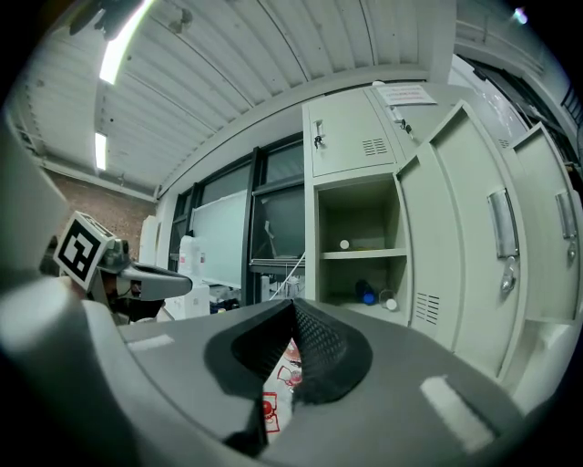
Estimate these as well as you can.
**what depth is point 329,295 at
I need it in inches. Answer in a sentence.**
The distance from the camera to point 329,295 is 24.9 in.

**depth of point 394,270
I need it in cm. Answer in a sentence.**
The distance from the camera to point 394,270 is 46.0 cm.

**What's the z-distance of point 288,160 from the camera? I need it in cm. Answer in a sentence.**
Looking through the camera, point 288,160 is about 159.1 cm away.

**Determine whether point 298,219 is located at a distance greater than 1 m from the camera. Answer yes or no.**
yes

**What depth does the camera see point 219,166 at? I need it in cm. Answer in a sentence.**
The camera sees point 219,166 at a depth of 203.5 cm.

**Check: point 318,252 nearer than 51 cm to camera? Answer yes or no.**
yes

